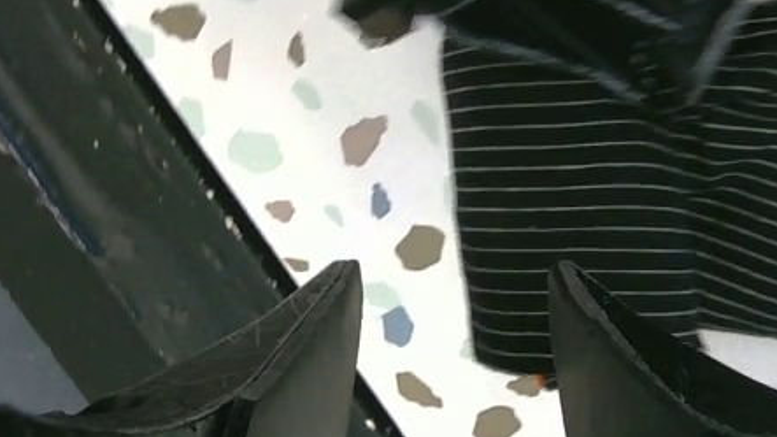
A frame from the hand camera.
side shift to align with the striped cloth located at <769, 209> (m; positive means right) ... 0.08
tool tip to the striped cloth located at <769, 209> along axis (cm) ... 3
